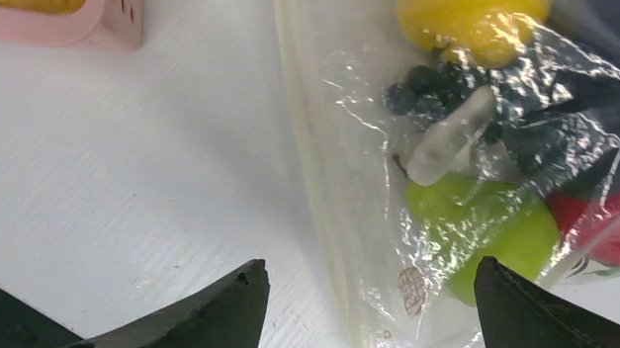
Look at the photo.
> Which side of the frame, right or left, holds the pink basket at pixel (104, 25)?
left
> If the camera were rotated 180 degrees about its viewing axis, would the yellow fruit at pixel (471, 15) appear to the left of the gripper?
yes
